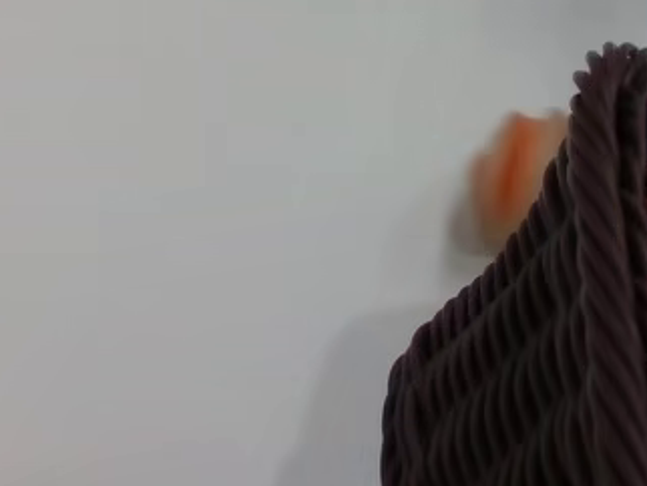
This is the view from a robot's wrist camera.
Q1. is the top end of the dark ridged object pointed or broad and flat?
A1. narrow, roughly pointed

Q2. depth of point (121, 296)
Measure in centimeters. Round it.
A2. ~39 centimetres

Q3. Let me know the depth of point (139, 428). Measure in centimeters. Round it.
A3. ~37 centimetres

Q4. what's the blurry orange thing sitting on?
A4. a plain white surface

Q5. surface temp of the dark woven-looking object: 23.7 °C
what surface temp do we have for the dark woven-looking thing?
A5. 23.7 °C

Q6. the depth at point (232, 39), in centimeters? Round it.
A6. ~45 centimetres

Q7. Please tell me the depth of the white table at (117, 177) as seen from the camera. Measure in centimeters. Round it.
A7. ~41 centimetres

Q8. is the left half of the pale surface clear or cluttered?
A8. clear

